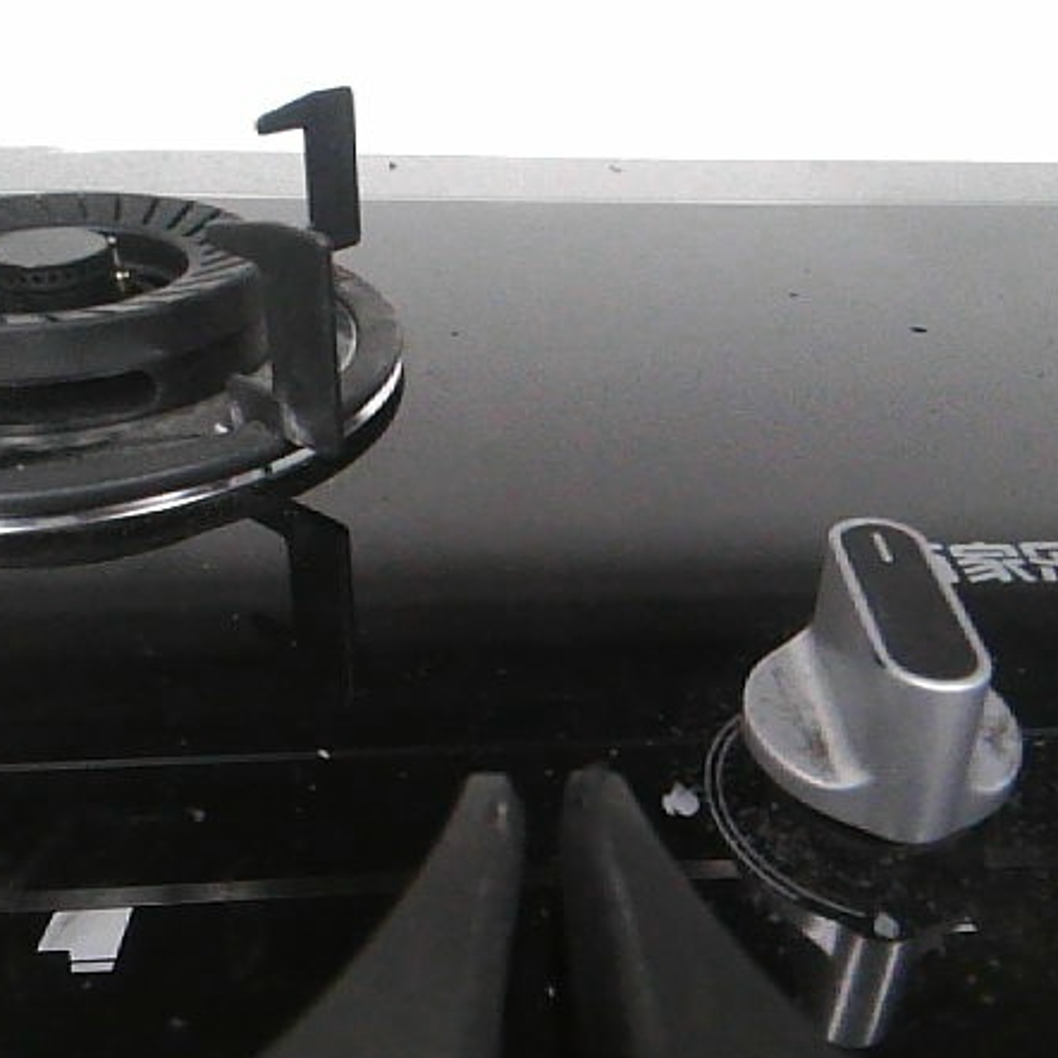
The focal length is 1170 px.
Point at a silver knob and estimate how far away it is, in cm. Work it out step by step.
Position in the image: (875, 717)
Edge pixels: (833, 818), (955, 596)
Apparent size = √((955 - 833)² + (818 - 596)²) = 253 px
Physical size ≈ 3.8 cm
Distance from the camera = focal length · physical size / apparent size = 1170 · 3.8 / 253 = 17.6 cm
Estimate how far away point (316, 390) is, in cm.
26.8
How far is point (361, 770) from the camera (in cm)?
20.4
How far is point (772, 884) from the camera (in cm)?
18.1
